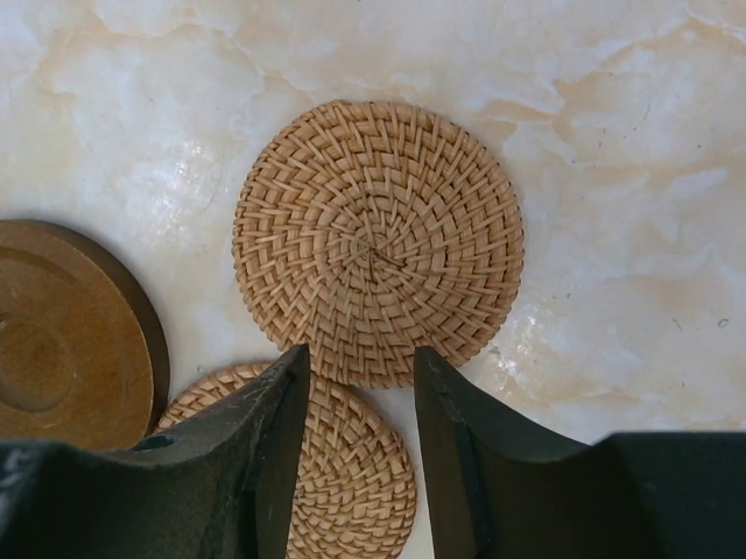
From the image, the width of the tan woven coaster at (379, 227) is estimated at 0.098 m.
